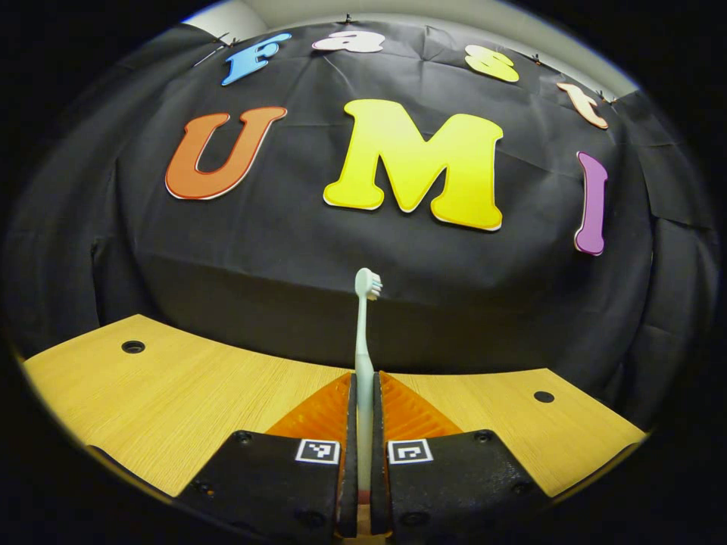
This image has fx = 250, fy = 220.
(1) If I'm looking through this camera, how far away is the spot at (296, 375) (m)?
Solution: 0.393 meters
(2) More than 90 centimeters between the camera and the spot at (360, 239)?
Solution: nope
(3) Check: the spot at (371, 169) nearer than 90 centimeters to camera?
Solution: yep
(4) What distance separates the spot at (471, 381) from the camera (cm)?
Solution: 42.1 centimeters
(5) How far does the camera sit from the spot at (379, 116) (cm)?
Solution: 45.1 centimeters
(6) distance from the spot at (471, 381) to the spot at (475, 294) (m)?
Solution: 0.211 meters
